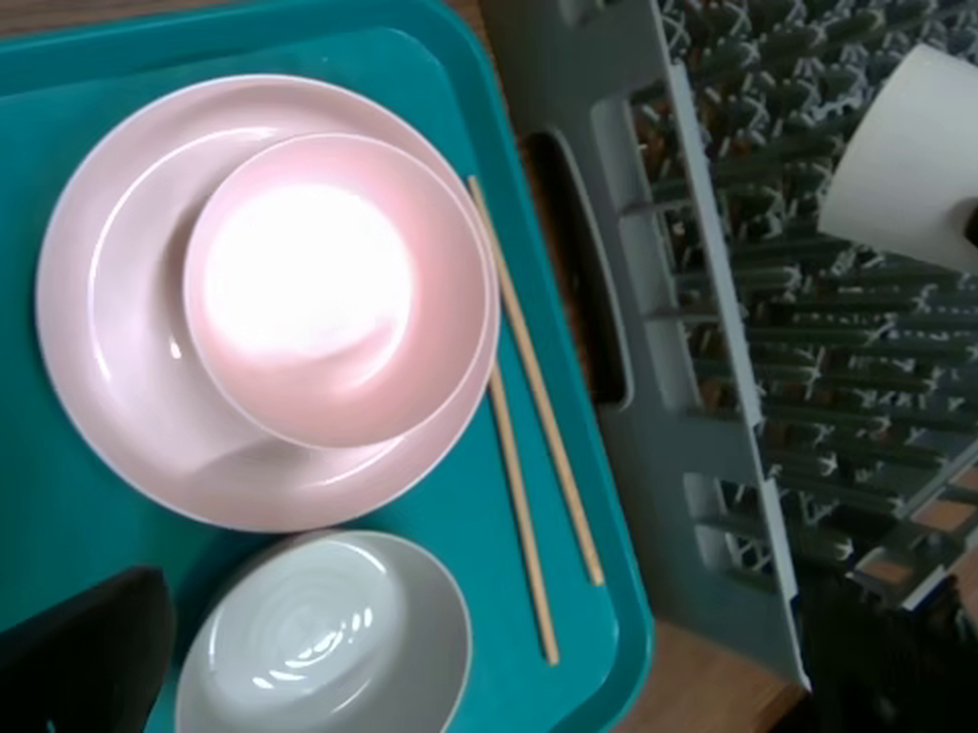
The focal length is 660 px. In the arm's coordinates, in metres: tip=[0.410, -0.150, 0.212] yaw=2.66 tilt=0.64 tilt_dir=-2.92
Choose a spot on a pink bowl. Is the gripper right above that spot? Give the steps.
Pink bowl: at (337, 286)
Going straight down, the gripper lands at: (239, 420)
Offset right in the image: about 0.041 m
Offset up in the image: about 0.058 m
Image right, in the arm's axes = (cos(yaw), sin(yaw)) = (cos(2.66), sin(2.66)) = (-0.886, 0.463)
Image up, in the arm's axes = (-sin(yaw), cos(yaw)) = (-0.463, -0.886)
Move = offset right * image right + offset up * image up = 0.041 * (-0.886, 0.463) + 0.058 * (-0.463, -0.886) = (-0.063, -0.032) m
Target = tip + move = (0.410, -0.150) + (-0.063, -0.032) = (0.347, -0.182) m
Length of the move = sqrt((-0.063)^2 + (-0.032)^2) = 0.071 m
Lined up (within 0.02 m)? 0.071 >= 0.02, so no
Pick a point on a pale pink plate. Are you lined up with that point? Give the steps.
Pale pink plate: at (123, 408)
Going straight down, the gripper lands at: (239, 420)
Offset right in the image: about -0.042 m
Offset up in the image: about 0.007 m
Image right, in the arm's axes = (cos(yaw), sin(yaw)) = (cos(2.66), sin(2.66)) = (-0.886, 0.463)
Image up, in the arm's axes = (-sin(yaw), cos(yaw)) = (-0.463, -0.886)
Move = offset right * image right + offset up * image up = -0.042 * (-0.886, 0.463) + 0.007 * (-0.463, -0.886) = (0.034, -0.026) m
Target = tip + move = (0.410, -0.150) + (0.034, -0.026) = (0.444, -0.176) m
Length of the move = sqrt(0.034^2 + (-0.026)^2) = 0.043 m
Lined up (within 0.02 m)? 0.043 >= 0.02, so no
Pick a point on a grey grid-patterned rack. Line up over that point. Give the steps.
Grey grid-patterned rack: at (756, 408)
Going straight down, the gripper lands at: (239, 420)
Offset right in the image: about 0.207 m
Offset up in the image: about 0.005 m
Image right, in the arm's axes = (cos(yaw), sin(yaw)) = (cos(2.66), sin(2.66)) = (-0.886, 0.463)
Image up, in the arm's axes = (-sin(yaw), cos(yaw)) = (-0.463, -0.886)
Move = offset right * image right + offset up * image up = 0.207 * (-0.886, 0.463) + 0.005 * (-0.463, -0.886) = (-0.186, 0.091) m
Target = tip + move = (0.410, -0.150) + (-0.186, 0.091) = (0.224, -0.059) m
Length of the move = sqrt((-0.186)^2 + 0.091^2) = 0.207 m
Lined up to begin with (within 0.02 m)? 0.207 >= 0.02, so no
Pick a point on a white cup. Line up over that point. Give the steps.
White cup: at (958, 151)
Going straight down, the gripper lands at: (239, 420)
Offset right in the image: about 0.218 m
Offset up in the image: about 0.105 m
Image right, in the arm's axes = (cos(yaw), sin(yaw)) = (cos(2.66), sin(2.66)) = (-0.886, 0.463)
Image up, in the arm's axes = (-sin(yaw), cos(yaw)) = (-0.463, -0.886)
Move = offset right * image right + offset up * image up = 0.218 * (-0.886, 0.463) + 0.105 * (-0.463, -0.886) = (-0.242, 0.008) m
Target = tip + move = (0.410, -0.150) + (-0.242, 0.008) = (0.168, -0.142) m
Length of the move = sqrt((-0.242)^2 + 0.008^2) = 0.242 m
Lined up to begin with (within 0.02 m)? 0.242 >= 0.02, so no
